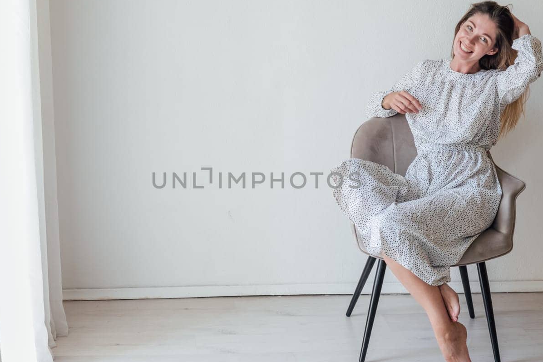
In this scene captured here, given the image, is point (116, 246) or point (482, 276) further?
point (116, 246)

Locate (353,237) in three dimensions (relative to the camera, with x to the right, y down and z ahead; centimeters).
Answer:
(34, 24, 259)

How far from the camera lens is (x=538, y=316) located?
2524 millimetres

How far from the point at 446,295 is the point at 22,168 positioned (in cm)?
137

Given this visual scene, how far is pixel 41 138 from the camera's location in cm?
200

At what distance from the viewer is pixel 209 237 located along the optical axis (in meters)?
2.65

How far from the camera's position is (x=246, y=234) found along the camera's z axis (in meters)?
2.67

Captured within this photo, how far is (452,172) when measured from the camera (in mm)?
2242

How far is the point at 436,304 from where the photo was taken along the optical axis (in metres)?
1.94

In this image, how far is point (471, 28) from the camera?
7.53ft

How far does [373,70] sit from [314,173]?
50 cm

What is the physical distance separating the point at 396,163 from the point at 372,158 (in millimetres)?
104

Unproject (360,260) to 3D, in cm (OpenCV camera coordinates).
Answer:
(39, 34, 272)

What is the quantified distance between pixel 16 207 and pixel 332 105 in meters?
1.37

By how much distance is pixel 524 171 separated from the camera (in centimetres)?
273

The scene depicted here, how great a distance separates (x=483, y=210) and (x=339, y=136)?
74 centimetres

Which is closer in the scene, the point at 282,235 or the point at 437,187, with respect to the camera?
the point at 437,187

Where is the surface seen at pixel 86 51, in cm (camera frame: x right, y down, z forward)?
(-74, -52, 247)

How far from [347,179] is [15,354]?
1.15 m

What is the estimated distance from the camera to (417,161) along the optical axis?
2.32 meters

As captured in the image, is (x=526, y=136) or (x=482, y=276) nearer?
(x=482, y=276)
